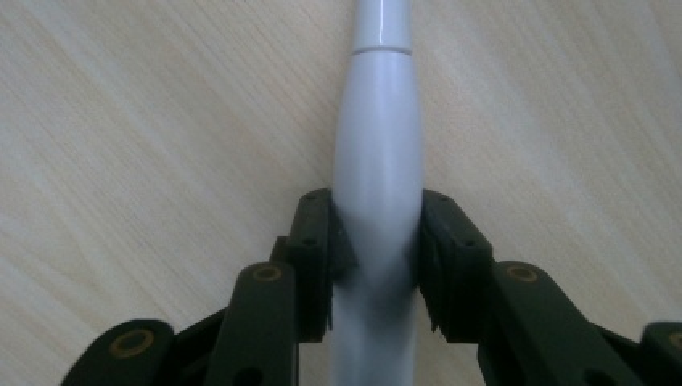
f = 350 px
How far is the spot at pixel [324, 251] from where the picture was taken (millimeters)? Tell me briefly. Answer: The spot at pixel [324, 251] sits about 72 millimeters away.
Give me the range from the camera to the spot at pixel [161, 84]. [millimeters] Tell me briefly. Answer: About 108 millimeters from the camera.
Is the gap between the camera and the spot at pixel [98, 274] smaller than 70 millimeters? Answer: No.
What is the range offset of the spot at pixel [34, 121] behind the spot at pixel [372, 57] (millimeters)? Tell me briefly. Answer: Just about 30 millimeters.
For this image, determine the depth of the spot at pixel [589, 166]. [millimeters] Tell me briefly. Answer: It's 112 millimeters away.
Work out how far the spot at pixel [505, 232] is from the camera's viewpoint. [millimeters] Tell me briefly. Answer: Looks like 116 millimeters.
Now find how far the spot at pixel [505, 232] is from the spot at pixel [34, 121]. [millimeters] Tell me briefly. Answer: About 157 millimeters, straight-line.
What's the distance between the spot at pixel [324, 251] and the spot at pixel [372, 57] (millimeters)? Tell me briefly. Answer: 45 millimeters
